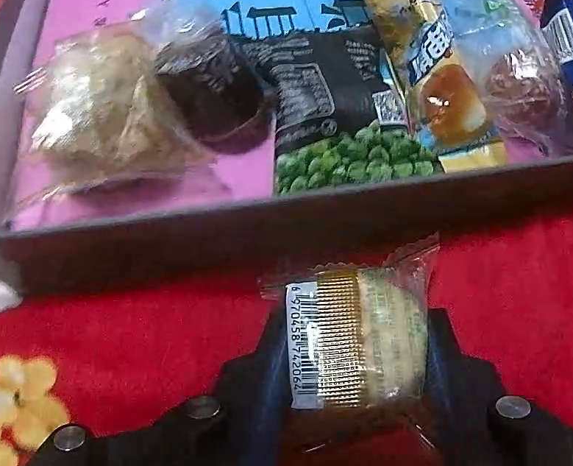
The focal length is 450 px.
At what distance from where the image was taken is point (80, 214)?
0.130 m

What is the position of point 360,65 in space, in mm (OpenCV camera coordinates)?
(23, -53, 136)

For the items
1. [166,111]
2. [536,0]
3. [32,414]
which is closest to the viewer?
[32,414]

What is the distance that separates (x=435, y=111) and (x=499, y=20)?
0.176ft

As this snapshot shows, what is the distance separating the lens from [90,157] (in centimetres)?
11.5

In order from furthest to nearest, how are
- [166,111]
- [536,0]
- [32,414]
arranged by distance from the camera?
[536,0] → [166,111] → [32,414]

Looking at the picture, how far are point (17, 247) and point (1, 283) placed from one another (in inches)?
1.05

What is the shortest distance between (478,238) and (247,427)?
0.333 ft

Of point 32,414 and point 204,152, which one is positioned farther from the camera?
point 204,152

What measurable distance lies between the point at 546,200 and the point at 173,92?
0.132m

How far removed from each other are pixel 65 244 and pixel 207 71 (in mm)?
61

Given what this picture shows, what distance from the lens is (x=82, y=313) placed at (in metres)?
0.117

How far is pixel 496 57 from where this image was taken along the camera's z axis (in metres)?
0.142

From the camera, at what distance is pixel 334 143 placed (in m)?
0.125

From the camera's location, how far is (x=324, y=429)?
0.335 feet

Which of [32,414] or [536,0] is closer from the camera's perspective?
[32,414]

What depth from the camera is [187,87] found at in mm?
123

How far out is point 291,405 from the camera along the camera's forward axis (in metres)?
0.100

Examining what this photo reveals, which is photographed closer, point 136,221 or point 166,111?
point 136,221

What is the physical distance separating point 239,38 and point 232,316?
0.108 m

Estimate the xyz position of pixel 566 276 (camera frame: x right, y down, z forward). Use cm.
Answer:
(9.9, 1.7, 14.0)

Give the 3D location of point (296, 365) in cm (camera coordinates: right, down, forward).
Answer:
(0.2, 3.1, 10.2)

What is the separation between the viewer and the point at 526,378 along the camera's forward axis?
4.91 inches
